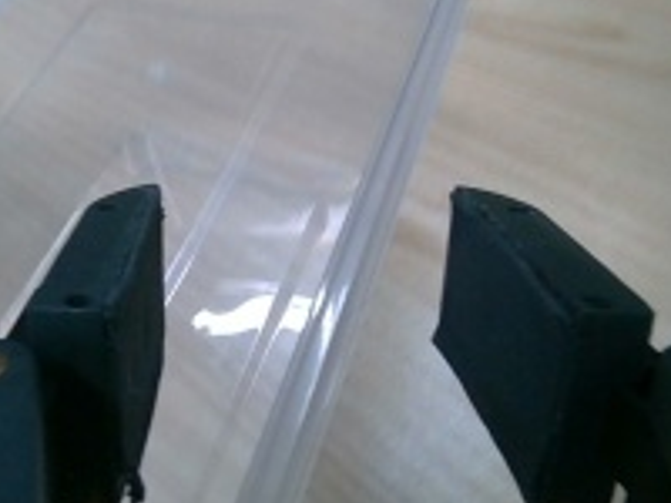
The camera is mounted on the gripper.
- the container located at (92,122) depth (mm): 236
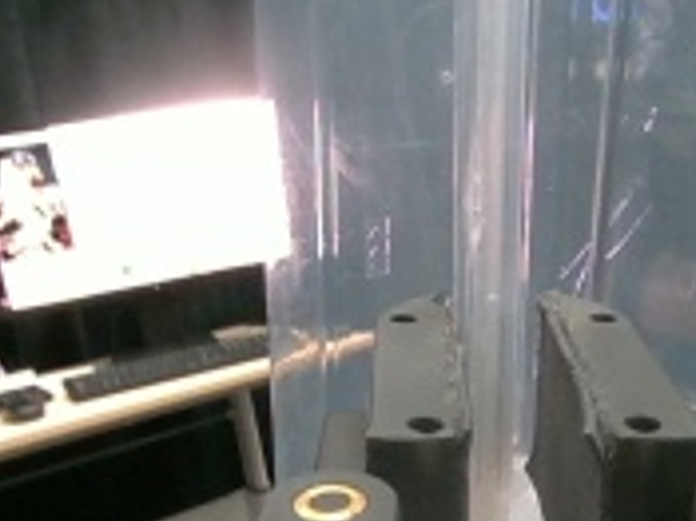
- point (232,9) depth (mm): 2190
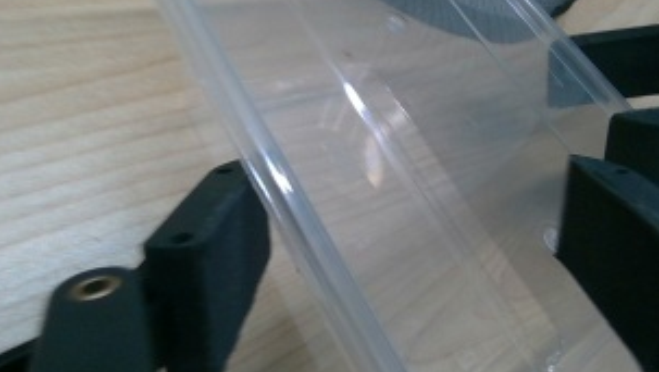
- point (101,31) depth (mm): 168
